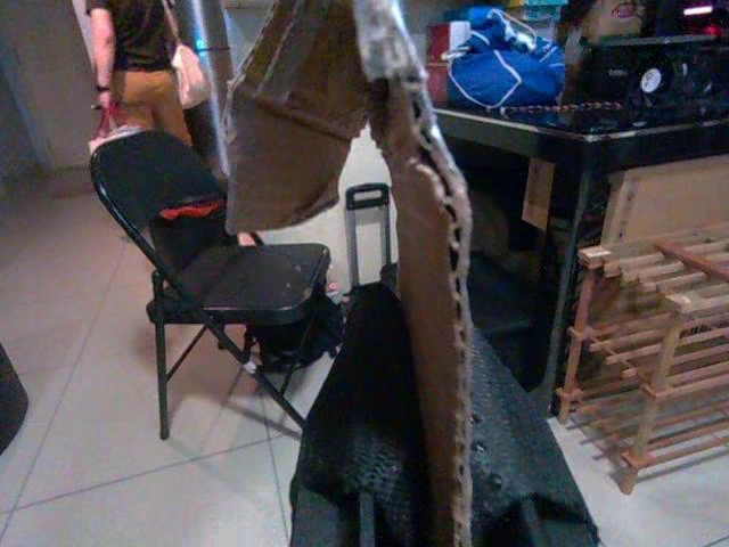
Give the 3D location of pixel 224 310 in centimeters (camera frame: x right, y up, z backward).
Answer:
(-29.2, -7.8, -94.3)

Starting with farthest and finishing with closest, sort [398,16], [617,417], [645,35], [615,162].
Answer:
[645,35]
[617,417]
[615,162]
[398,16]

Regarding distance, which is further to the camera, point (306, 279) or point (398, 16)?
point (306, 279)

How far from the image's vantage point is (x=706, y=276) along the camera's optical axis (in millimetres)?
813

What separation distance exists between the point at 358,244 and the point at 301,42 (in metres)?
1.447

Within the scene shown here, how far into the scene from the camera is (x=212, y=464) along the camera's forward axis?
103.2 centimetres

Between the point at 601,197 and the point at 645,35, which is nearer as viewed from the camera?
the point at 601,197

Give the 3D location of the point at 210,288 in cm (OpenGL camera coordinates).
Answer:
(-34.6, -3.6, -101.3)

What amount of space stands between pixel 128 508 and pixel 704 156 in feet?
4.609

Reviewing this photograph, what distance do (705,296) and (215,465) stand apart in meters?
1.023

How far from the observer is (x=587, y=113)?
3.389 ft

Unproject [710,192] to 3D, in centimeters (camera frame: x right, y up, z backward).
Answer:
(77.6, 18.3, -103.2)

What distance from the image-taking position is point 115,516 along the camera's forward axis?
923mm

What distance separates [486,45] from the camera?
3.943 feet

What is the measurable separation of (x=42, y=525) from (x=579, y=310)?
3.860ft

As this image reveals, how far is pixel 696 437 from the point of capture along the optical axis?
95.2cm

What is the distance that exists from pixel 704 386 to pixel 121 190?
45.40 inches

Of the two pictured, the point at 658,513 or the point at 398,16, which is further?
the point at 658,513

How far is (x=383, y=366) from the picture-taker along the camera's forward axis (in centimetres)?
6.7

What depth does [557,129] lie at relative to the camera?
2.985 feet

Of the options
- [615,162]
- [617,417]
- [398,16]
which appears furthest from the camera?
[617,417]

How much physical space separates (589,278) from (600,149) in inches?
10.00

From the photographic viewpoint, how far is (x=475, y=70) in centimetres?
117.1
